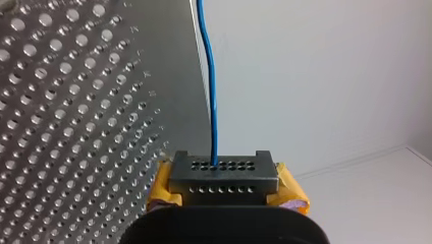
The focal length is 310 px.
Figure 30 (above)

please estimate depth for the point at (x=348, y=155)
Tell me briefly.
I'd say 136.6 cm.
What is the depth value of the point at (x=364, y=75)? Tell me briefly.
Its depth is about 114.8 cm.
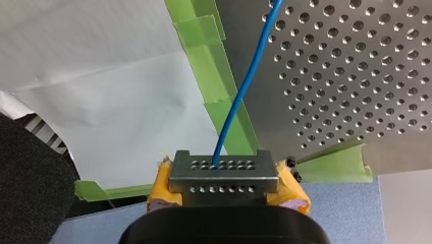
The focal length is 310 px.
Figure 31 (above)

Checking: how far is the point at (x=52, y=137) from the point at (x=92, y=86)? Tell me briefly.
Somewhere around 17.5 cm.
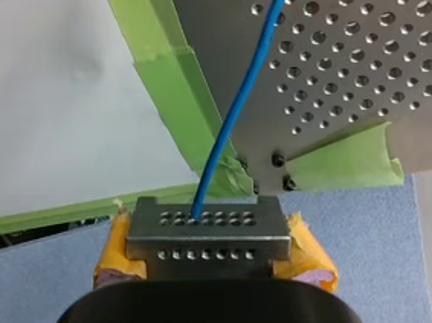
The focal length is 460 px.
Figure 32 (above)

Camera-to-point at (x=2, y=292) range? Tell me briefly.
About 49.0 cm from the camera.
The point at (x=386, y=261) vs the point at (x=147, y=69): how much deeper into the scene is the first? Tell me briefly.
Roughly 15.4 cm.
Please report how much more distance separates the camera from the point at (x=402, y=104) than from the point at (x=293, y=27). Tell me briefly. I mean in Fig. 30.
That's about 31.5 cm.
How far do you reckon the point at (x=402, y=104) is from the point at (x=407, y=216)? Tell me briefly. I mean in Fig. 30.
Estimated: 46.1 cm.
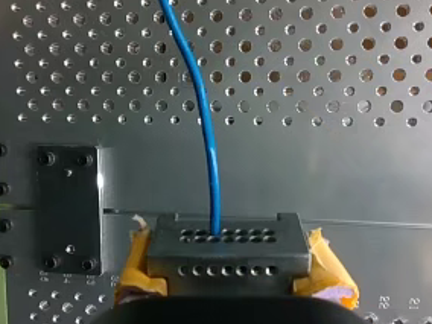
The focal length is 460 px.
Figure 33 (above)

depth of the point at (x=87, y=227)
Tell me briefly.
34.9 cm or so.
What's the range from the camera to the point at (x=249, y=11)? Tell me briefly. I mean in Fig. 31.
That's 26.5 cm.
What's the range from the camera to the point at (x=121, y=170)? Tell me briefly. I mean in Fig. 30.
I'd say 32.3 cm.
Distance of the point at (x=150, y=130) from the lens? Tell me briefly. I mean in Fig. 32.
The depth is 36.2 cm.
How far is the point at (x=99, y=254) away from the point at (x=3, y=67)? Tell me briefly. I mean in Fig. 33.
The distance is about 15.8 cm.
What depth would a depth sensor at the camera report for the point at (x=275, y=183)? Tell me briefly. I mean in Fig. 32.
Close to 39.0 cm.
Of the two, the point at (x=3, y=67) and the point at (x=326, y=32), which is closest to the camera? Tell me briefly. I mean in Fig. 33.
The point at (x=326, y=32) is nearer the lens.
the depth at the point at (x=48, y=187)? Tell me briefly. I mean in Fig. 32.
Approximately 43.3 cm.
